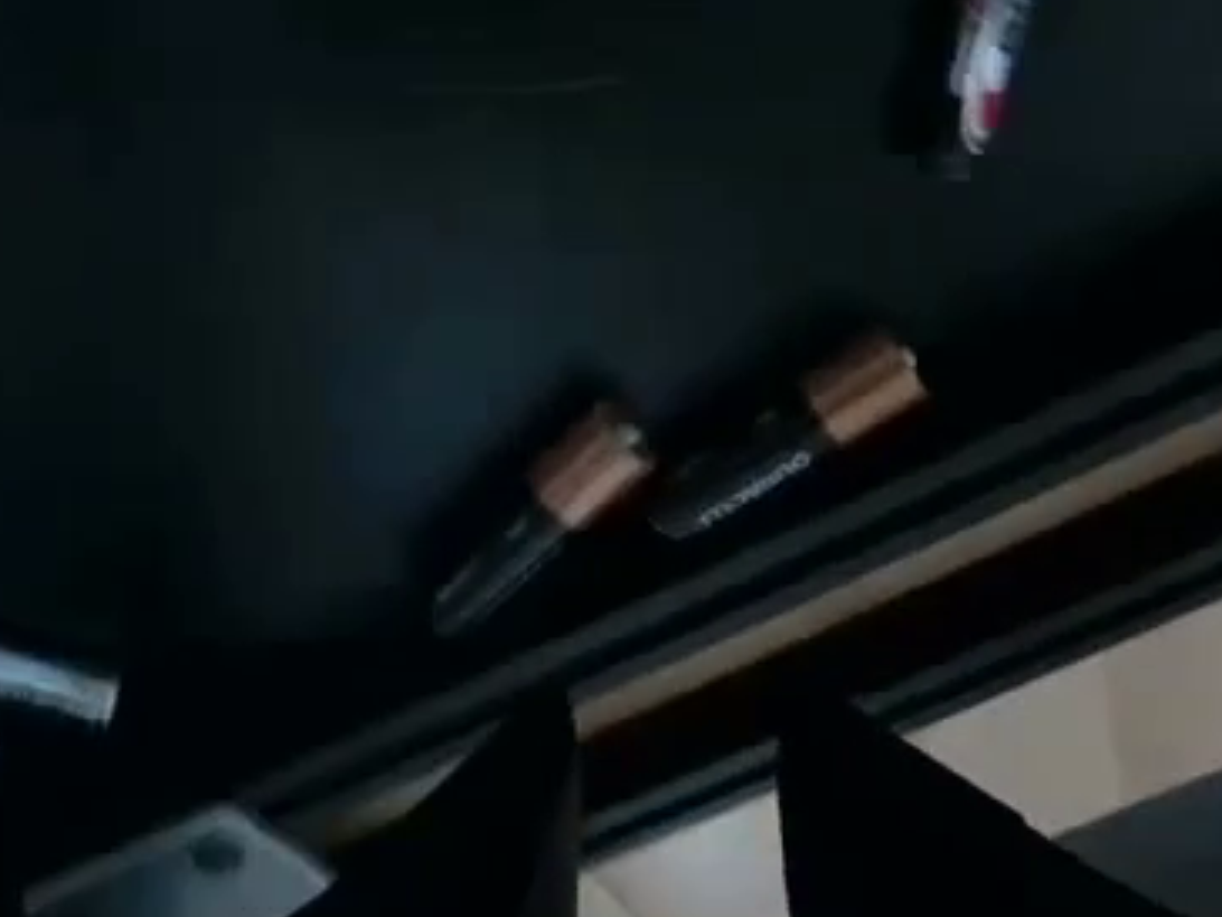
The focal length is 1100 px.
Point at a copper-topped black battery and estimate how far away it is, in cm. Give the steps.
Pixel: (857, 391)
Edge pixels: (652, 515), (910, 358)
Size in the image = √((910 − 652)² + (515 − 358)²) = 302 px
Real size ≈ 4.8 cm
Distance = focal length × real size ÷ size in the image = 1100 × 4.8 ÷ 302 = 17.5 cm
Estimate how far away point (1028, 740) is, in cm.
25.5
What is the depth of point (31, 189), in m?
0.138
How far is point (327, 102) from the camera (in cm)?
13.7
